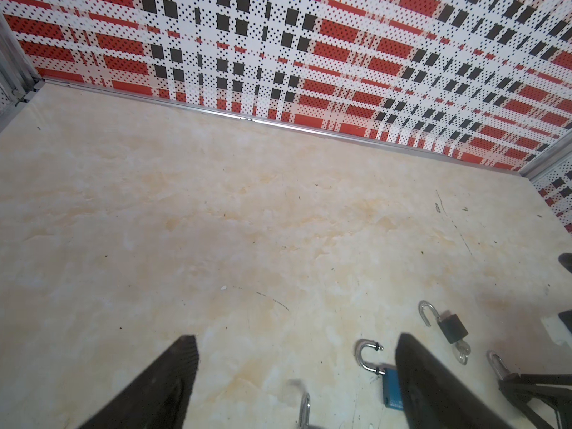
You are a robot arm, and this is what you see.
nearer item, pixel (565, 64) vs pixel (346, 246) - Pixel (346, 246).
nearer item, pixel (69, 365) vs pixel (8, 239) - Pixel (69, 365).
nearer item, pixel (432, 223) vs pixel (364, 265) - Pixel (364, 265).
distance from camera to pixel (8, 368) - 0.23m.
